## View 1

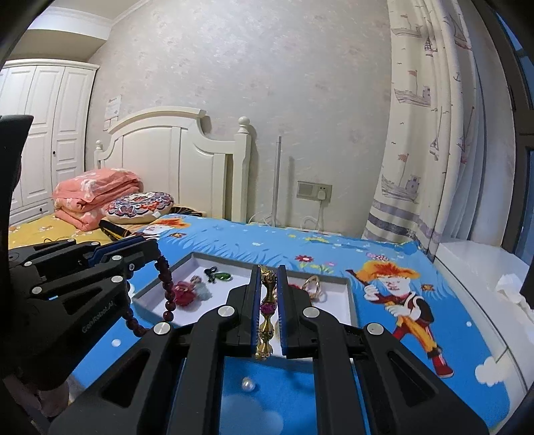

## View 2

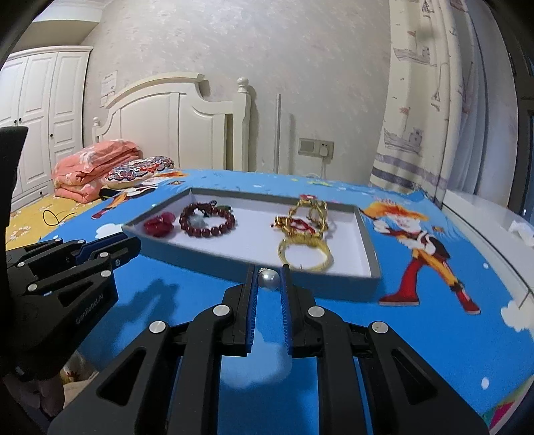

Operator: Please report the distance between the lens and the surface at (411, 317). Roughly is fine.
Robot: 14 cm
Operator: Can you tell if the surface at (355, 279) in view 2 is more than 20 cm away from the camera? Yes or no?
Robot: no
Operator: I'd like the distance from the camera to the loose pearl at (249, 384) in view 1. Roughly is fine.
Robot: 16 cm
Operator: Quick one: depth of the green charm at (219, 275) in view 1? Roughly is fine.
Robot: 35 cm
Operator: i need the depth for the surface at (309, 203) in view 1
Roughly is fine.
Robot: 104 cm
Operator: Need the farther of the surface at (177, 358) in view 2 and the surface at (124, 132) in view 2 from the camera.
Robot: the surface at (124, 132) in view 2
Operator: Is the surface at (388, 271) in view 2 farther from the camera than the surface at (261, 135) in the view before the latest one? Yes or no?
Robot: no
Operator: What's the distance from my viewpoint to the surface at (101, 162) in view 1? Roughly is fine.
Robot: 134 cm
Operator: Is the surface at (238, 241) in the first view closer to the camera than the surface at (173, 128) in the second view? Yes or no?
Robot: yes
